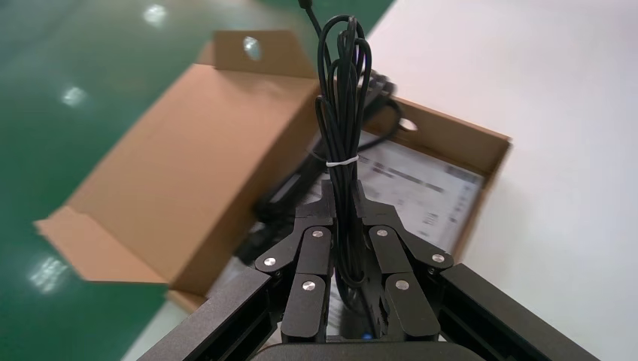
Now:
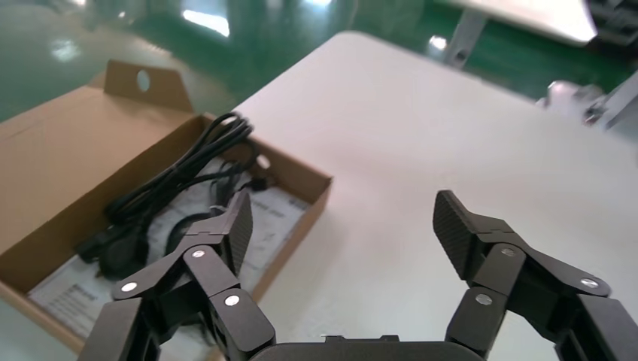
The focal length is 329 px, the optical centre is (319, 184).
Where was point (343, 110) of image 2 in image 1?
[490, 30]
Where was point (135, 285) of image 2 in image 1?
on the gripper
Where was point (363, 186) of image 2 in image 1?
[541, 137]
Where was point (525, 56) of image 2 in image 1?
out of view
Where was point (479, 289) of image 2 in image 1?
on the gripper
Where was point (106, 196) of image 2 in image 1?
[250, 194]
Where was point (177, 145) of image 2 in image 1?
[306, 120]
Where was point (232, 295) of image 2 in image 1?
on the gripper
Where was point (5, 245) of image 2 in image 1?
[179, 261]
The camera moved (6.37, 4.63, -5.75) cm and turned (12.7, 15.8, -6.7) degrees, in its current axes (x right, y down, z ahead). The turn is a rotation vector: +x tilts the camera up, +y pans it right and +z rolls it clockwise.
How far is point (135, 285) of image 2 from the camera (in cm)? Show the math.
Match in image 1: it moves with the camera, so can't triangulate
Estimated depth ≈ 9.9 cm
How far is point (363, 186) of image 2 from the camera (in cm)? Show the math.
Match in image 1: (541, 137)
Lens distortion: small
Without the rotation = (541, 137) rotated by (-12.7, -15.8, 6.7) degrees = (427, 230)
Parallax in x = 427 - 363 = 64 px
Pixels from centre = 427 - 319 = 108 px
Depth = (focal length × move right - pixels from centre × move ahead) / parallax = (329 × 6.37 - 108 × (-5.75)) / 64 = (2095.73 - (-621)) / 64 = 2716.73 / 64 = 42.4 cm
